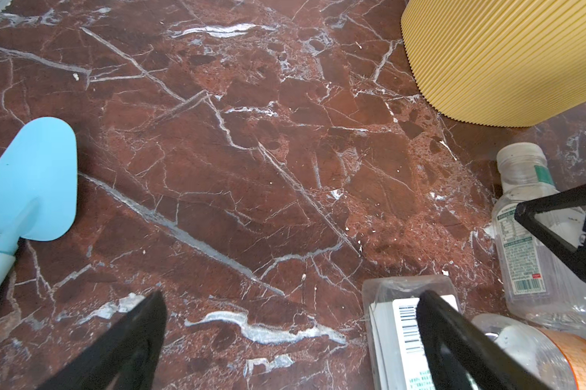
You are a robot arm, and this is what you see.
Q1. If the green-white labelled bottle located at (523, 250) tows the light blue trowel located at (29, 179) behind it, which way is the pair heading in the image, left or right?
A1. right

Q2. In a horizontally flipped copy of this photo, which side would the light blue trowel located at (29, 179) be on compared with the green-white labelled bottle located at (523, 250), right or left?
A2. right

